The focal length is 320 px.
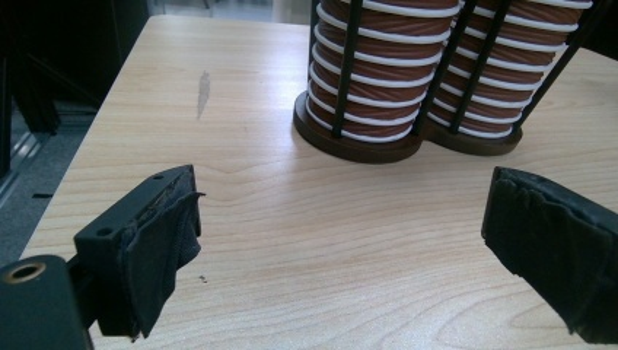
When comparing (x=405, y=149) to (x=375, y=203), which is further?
(x=405, y=149)

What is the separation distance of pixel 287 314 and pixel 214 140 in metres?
0.138

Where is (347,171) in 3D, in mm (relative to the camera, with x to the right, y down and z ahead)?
(27, -3, 220)

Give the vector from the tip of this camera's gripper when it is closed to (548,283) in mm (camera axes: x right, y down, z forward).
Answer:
(46, 18, -41)

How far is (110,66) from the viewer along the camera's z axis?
1.223 m

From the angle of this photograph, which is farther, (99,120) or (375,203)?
(99,120)

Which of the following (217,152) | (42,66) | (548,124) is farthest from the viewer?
(42,66)

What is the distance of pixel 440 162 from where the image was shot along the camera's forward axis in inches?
9.58

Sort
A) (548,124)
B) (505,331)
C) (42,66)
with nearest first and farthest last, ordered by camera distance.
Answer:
(505,331) → (548,124) → (42,66)

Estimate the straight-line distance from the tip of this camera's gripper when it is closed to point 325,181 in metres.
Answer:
0.095

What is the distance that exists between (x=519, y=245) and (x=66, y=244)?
18.2 cm

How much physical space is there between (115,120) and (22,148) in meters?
1.339

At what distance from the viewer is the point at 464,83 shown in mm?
239

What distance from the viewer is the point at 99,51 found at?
118.6cm

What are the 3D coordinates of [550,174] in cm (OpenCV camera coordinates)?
(19.2, -0.1, 25.0)

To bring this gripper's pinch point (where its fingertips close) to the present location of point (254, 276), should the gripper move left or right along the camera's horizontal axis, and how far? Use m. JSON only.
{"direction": "left", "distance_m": 0.035}

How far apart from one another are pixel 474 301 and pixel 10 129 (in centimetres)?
152.1

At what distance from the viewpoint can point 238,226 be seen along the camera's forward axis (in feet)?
0.556

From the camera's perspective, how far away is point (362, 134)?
0.223 meters

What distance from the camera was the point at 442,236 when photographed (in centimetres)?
18.3

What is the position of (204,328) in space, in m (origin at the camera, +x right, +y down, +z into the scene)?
(-0.042, 0.062, 0.127)

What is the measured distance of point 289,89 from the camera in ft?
1.021

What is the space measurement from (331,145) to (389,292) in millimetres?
110

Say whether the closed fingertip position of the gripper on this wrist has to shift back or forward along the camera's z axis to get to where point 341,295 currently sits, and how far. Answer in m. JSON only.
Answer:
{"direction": "forward", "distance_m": 0.032}

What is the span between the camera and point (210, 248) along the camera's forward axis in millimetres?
156

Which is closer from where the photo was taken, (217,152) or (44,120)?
(217,152)

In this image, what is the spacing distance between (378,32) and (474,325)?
158 millimetres
